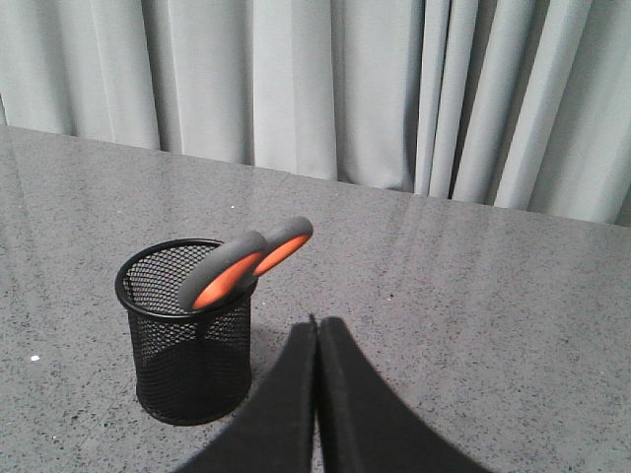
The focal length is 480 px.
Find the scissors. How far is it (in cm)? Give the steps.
Position in the image: (242, 260)
Endpoints: (179, 302), (305, 218)
Size in the image = √((305 − 179)² + (302 − 218)²) = 151 px
True size ≈ 8.1 cm
Distance from the camera = focal length × true size ÷ size in the image = 480 × 8.1 ÷ 151 = 25.7 cm
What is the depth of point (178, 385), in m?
0.316
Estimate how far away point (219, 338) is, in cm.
30.3
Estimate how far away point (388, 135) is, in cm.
67.9
